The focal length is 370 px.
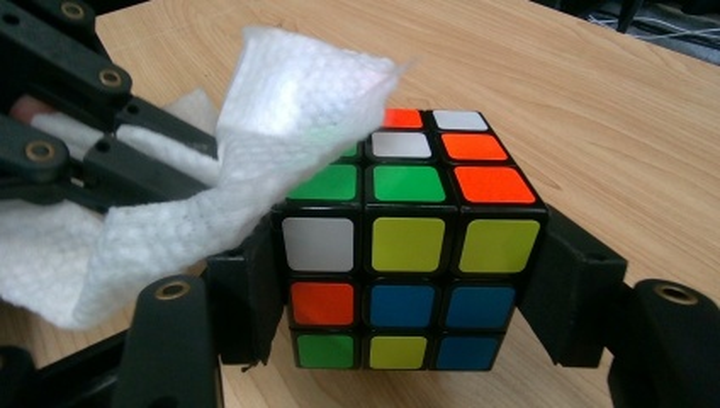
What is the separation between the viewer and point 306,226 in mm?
73

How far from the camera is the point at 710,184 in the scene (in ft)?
0.642

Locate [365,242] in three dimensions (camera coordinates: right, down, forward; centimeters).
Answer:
(0.1, 0.8, 7.4)

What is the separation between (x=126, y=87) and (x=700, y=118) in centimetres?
30.7

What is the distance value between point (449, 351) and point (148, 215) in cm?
7.8

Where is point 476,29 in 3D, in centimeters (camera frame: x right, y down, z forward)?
(10.0, -14.9, 31.4)

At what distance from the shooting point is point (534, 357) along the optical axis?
143 mm

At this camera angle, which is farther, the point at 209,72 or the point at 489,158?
the point at 209,72

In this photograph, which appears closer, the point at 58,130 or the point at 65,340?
the point at 58,130

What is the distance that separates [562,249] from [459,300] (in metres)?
0.024

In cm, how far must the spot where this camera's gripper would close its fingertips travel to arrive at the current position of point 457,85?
18.5

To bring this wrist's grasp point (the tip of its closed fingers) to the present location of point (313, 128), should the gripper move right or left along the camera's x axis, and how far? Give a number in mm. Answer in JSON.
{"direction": "left", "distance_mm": 19}

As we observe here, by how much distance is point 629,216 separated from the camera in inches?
7.25

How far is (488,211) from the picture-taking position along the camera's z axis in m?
0.070

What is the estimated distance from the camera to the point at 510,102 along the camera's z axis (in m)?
0.247

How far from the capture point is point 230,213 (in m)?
0.069

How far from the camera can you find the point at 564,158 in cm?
21.2

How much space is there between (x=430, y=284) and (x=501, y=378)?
3.36 inches

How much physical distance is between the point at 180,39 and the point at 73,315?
0.300m

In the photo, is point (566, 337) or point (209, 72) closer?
point (566, 337)

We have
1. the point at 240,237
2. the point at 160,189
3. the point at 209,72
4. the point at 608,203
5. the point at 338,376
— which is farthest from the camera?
the point at 209,72

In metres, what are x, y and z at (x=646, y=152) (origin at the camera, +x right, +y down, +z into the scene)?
(0.167, -0.030, 0.213)

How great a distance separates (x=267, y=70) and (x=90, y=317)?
0.078 m

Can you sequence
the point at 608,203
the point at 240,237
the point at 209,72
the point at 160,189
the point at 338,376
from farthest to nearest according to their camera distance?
the point at 209,72 → the point at 608,203 → the point at 338,376 → the point at 160,189 → the point at 240,237

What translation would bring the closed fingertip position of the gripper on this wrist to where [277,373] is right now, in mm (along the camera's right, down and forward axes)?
(-41, 59, 30)

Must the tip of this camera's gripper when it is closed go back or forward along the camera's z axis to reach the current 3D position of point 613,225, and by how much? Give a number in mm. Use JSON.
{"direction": "forward", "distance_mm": 69}

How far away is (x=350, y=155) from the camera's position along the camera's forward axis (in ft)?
0.272
